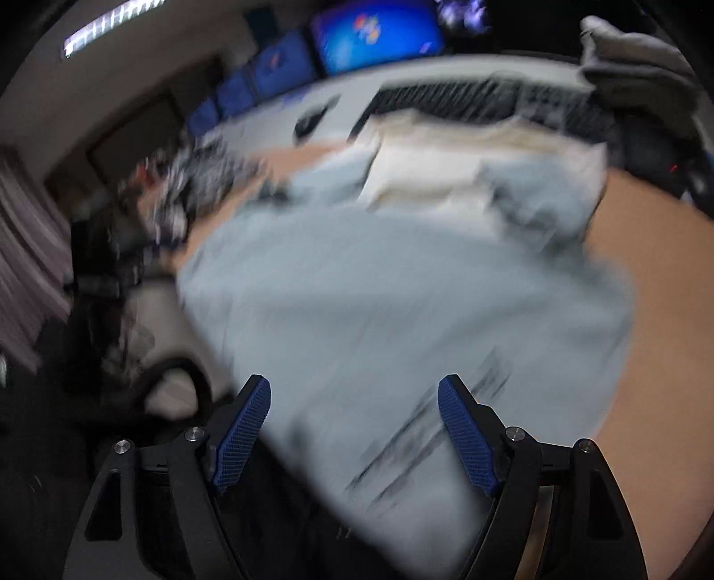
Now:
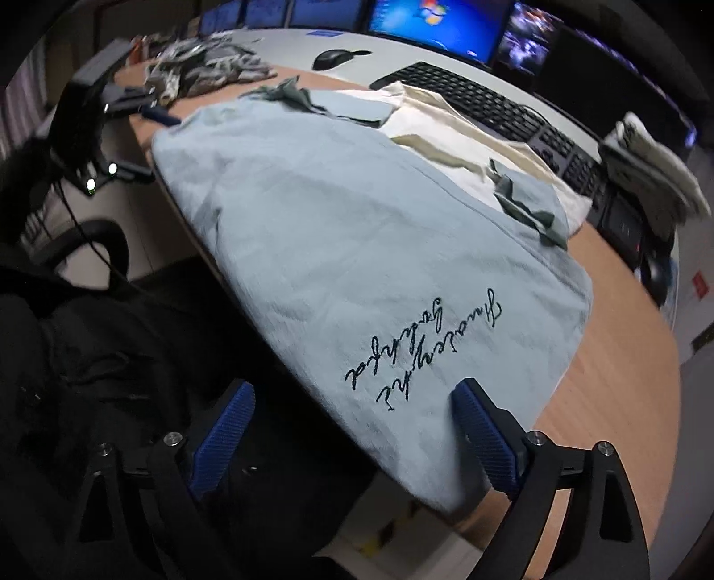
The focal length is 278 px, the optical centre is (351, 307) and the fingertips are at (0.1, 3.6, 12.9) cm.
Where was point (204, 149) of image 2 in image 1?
[214, 290]
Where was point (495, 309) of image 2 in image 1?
[503, 372]
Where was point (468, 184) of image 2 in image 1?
[459, 216]
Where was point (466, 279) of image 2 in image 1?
[463, 353]
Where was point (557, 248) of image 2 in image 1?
[572, 247]
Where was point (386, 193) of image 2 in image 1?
[369, 281]
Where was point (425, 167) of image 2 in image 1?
[406, 225]
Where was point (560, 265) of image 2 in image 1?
[578, 270]
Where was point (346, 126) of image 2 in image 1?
[325, 215]
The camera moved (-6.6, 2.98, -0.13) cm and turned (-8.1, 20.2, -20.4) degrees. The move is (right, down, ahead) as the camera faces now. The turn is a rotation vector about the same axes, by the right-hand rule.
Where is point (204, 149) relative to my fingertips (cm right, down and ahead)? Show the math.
Same point in image 1: (214, 290)
Lens distortion: too large to triangulate
Depth by eye ≈ 19.1 cm
Right of the camera ≈ -13.0 cm
Down from the camera ≈ -13.9 cm
From the fingertips = (right, down, depth) - fingertips = (-13.0, -13.9, 19.1) - (0.1, 3.6, 12.9) = (-13.1, -17.5, 6.2) cm
Between the fingers? no
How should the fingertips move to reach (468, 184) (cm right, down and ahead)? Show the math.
Same point in image 1: (459, 216)
Lens distortion: too large to triangulate
Depth by eye ≈ 21.4 cm
Right of the camera ≈ 10.4 cm
Down from the camera ≈ -10.9 cm
From the fingertips = (right, down, depth) - fingertips = (10.4, -10.9, 21.4) - (0.1, 3.6, 12.9) = (10.3, -14.5, 8.5) cm
Between the fingers? no
